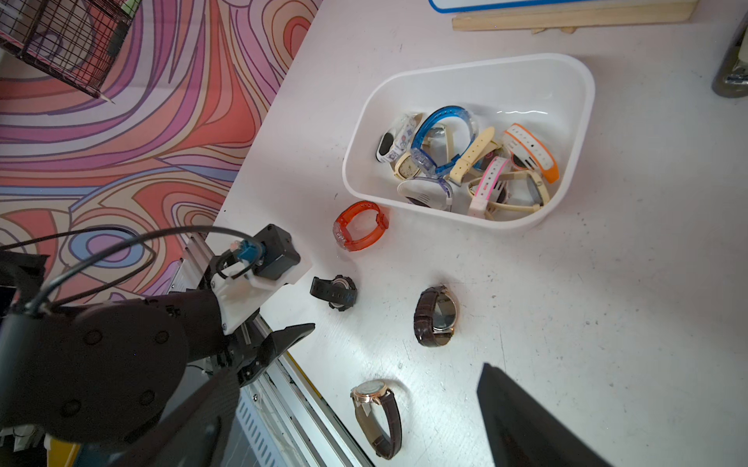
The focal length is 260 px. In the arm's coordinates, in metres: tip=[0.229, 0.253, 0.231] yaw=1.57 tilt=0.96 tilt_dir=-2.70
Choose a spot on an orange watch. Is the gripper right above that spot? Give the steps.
Orange watch: at (346, 242)
Spot straight below the gripper: (474, 356)
Gap right in the image ≈ -0.147 m
Gap up in the image ≈ 0.135 m
Image right, in the arm's axes = (cos(yaw), sin(yaw)) = (cos(1.57), sin(1.57)) = (0.001, 1.000)
Image up, in the arm's axes = (-sin(yaw), cos(yaw)) = (-1.000, 0.001)
Move = gap right × image right + gap up × image up = -0.147 × (0.001, 1.000) + 0.135 × (-1.000, 0.001) = (-0.135, -0.147) m
Target = tip + move = (0.229, 0.253) + (-0.135, -0.147) = (0.094, 0.106) m
Length of the move = √((-0.135)² + (-0.147)²) = 0.200 m
Lined up (within 0.02 m)? 0.200 ≥ 0.02, so no
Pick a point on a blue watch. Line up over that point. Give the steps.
Blue watch: at (434, 171)
Spot straight below the gripper: (474, 356)
Gap right in the image ≈ -0.012 m
Gap up in the image ≈ 0.193 m
Image right, in the arm's axes = (cos(yaw), sin(yaw)) = (cos(1.57), sin(1.57)) = (0.001, 1.000)
Image up, in the arm's axes = (-sin(yaw), cos(yaw)) = (-1.000, 0.001)
Move = gap right × image right + gap up × image up = -0.012 × (0.001, 1.000) + 0.193 × (-1.000, 0.001) = (-0.193, -0.012) m
Target = tip + move = (0.229, 0.253) + (-0.193, -0.012) = (0.036, 0.241) m
Length of the move = √((-0.193)² + (-0.012)²) = 0.193 m
Lined up before moving (within 0.02 m)? 0.193 ≥ 0.02, so no
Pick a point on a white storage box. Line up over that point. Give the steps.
White storage box: at (536, 91)
Spot straight below the gripper: (474, 356)
Gap right in the image ≈ 0.103 m
Gap up in the image ≈ 0.246 m
Image right, in the arm's axes = (cos(yaw), sin(yaw)) = (cos(1.57), sin(1.57)) = (0.001, 1.000)
Image up, in the arm's axes = (-sin(yaw), cos(yaw)) = (-1.000, 0.001)
Move = gap right × image right + gap up × image up = 0.103 × (0.001, 1.000) + 0.246 × (-1.000, 0.001) = (-0.246, 0.103) m
Target = tip + move = (0.229, 0.253) + (-0.246, 0.103) = (-0.017, 0.356) m
Length of the move = √((-0.246)² + 0.103²) = 0.267 m
Lined up before moving (within 0.02 m)? 0.267 ≥ 0.02, so no
